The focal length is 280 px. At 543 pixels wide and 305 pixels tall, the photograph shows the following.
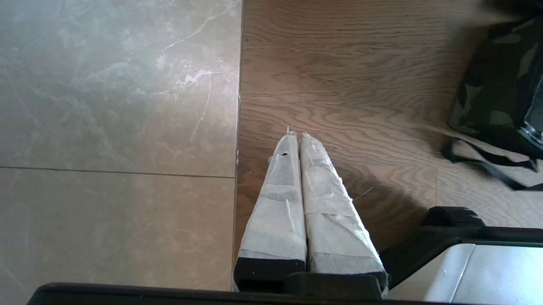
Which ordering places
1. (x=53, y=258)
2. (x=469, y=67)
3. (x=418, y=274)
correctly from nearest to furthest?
(x=418, y=274) → (x=469, y=67) → (x=53, y=258)

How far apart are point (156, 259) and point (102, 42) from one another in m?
0.496

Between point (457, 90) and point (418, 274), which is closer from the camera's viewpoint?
point (418, 274)

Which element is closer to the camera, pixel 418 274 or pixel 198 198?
pixel 418 274

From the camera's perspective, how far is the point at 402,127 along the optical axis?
0.591 metres

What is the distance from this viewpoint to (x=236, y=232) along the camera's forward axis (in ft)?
1.971

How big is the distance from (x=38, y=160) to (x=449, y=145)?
2.995ft

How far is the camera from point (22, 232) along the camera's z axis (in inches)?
24.70

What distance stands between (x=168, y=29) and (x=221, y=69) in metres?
0.147

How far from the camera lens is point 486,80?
19.67 inches

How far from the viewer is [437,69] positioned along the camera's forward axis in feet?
1.916

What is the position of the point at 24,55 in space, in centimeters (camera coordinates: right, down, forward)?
(-56.0, -23.4, 60.5)

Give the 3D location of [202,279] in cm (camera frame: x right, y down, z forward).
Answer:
(-15.9, 26.7, 60.3)

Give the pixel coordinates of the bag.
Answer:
(491,93)

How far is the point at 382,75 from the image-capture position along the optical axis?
0.588 m

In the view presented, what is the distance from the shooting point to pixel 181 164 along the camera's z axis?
0.599 m

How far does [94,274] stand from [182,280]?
0.673ft

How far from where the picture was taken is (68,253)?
2.034 feet
